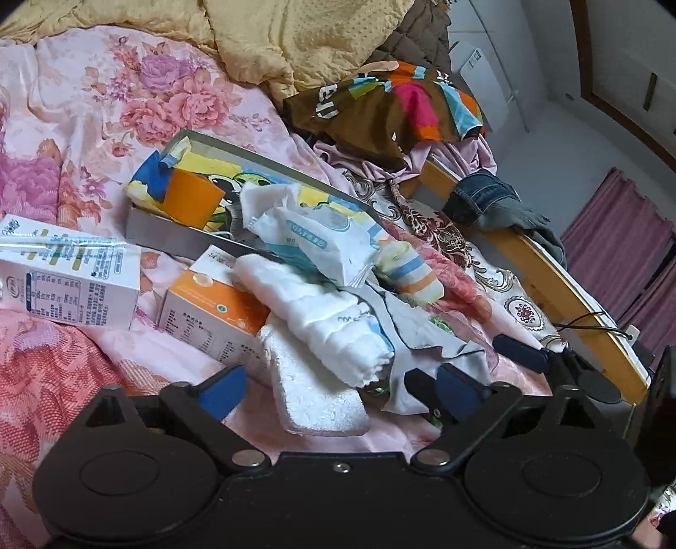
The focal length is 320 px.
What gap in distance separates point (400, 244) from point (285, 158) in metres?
0.36

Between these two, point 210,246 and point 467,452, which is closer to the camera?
point 467,452

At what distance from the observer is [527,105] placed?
2.13m

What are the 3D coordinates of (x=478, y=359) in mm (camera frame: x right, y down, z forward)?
(125, 62, 267)

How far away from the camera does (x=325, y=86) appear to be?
0.64 m

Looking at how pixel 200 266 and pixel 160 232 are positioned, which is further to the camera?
pixel 160 232

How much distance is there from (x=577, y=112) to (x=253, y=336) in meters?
3.48

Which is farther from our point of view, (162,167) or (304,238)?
(162,167)

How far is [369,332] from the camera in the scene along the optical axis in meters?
0.18

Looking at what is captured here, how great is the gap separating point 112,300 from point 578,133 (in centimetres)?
348.0

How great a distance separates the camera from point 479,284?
499 mm

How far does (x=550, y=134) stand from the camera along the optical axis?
2304mm

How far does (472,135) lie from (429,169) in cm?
15.0

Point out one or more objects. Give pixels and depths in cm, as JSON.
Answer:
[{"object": "box", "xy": [169, 235], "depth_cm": 23.8}]

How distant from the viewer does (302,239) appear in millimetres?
207

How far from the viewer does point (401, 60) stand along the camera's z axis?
72.5cm

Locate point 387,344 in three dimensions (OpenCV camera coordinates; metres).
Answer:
(0.027, 0.032, 0.188)

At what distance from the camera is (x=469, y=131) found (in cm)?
66.3
